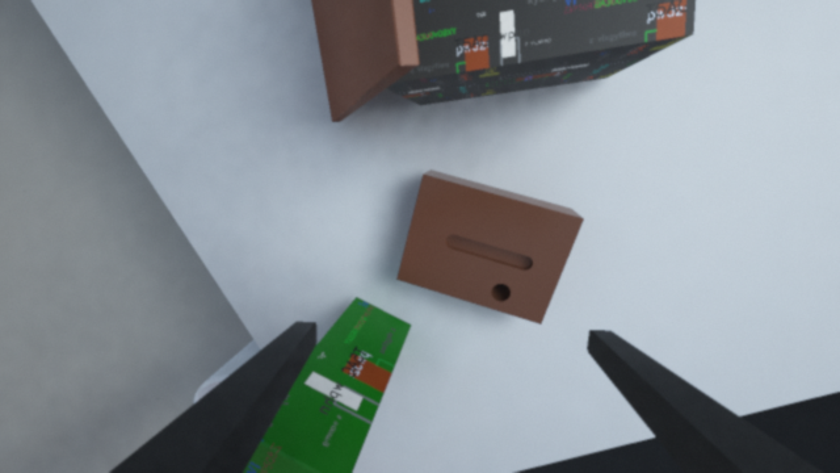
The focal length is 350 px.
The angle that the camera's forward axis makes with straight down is 19 deg.
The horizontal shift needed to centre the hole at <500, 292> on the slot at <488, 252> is 0.026 m.
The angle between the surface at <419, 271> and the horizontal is 0 deg.
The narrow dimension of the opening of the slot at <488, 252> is 0.009 m.
